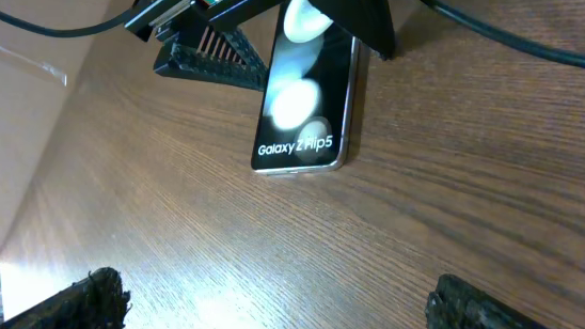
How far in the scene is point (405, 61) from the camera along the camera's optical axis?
18.9 centimetres

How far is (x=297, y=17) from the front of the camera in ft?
0.815

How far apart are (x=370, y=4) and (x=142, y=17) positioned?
0.362 feet

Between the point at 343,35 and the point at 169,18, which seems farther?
the point at 343,35

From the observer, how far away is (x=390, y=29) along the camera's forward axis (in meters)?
0.186

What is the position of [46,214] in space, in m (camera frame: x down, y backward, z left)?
(0.080, -0.538, 0.394)

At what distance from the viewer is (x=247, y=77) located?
0.237 metres

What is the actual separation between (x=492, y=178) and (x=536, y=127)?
2.6 cm

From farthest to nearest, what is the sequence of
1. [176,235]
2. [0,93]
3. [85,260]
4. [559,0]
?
[0,93]
[85,260]
[176,235]
[559,0]

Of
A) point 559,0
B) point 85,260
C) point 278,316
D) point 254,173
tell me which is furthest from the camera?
point 85,260

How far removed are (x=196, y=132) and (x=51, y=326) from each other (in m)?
0.254

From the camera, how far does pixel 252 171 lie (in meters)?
0.243

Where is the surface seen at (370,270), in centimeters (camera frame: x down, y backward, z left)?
(5.0, -16.5, -3.7)

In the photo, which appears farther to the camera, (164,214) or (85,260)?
(85,260)

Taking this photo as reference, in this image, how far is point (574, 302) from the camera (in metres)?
0.116

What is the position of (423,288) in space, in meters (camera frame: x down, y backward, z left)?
(0.052, -0.147, -0.055)

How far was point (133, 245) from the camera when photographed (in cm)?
31.9

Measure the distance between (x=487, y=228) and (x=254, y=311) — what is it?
0.132m

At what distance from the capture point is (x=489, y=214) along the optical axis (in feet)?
0.461

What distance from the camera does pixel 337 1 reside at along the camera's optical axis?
140mm

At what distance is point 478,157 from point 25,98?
2.487 feet

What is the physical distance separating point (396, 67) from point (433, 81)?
0.025 m

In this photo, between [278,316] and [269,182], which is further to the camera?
[269,182]
